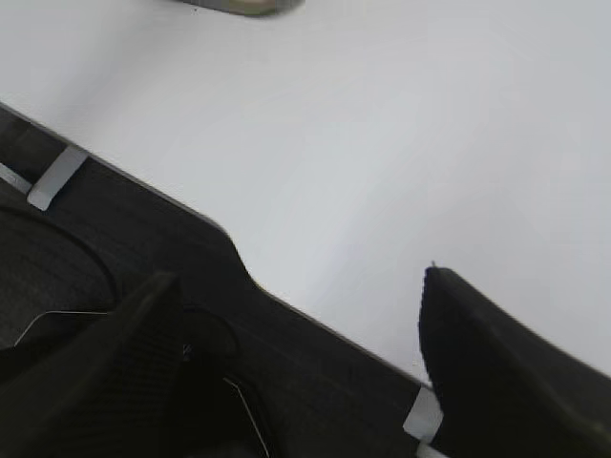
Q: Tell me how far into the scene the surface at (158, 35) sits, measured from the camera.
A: About 385 mm from the camera.
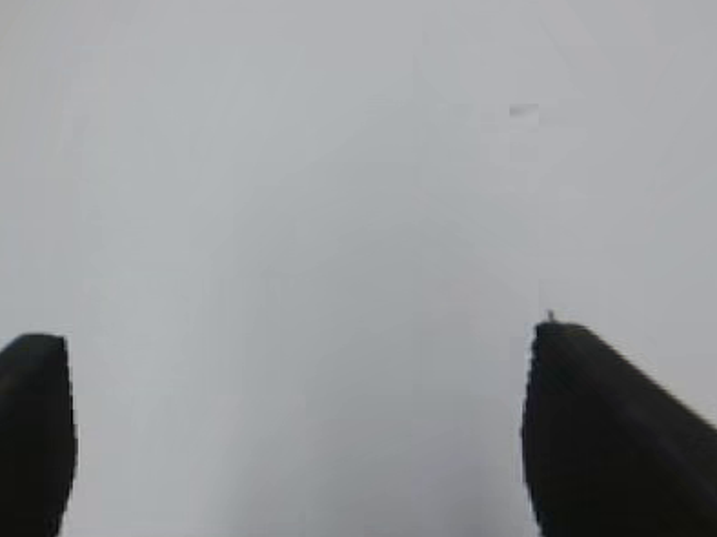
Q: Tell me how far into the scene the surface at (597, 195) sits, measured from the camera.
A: About 355 mm from the camera.
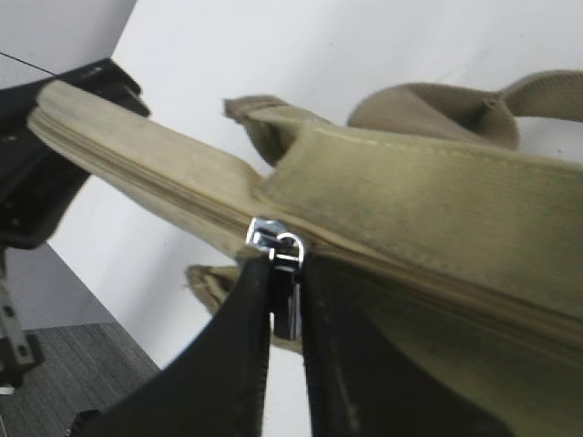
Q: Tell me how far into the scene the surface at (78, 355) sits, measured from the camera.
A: About 1465 mm from the camera.
